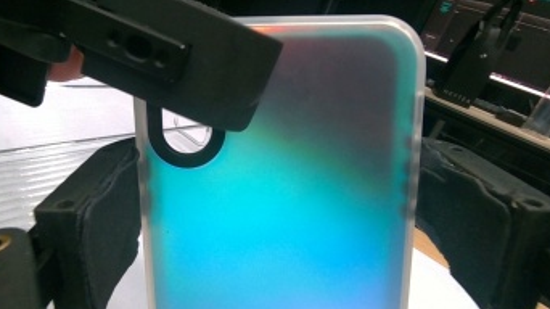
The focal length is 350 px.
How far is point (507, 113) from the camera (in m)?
1.188
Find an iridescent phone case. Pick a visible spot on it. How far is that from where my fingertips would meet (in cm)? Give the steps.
Where the fingertips would meet: pixel (273, 155), depth: about 11.2 cm
Iridescent phone case: pixel (277, 210), depth: about 8.1 cm
Forward = object depth - fingertip depth = 8.1 - 11.2 = -3.1 cm
Right of the fingertips: about -0.1 cm
Down from the fingertips: about 1.1 cm
Straight-line distance = sqrt(forward^2 + right^2 + down^2) = sqrt((-3.1)^2 + (-0.1)^2 + 1.1^2) = 3.3 cm
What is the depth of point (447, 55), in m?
1.433
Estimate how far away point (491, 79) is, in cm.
135.6
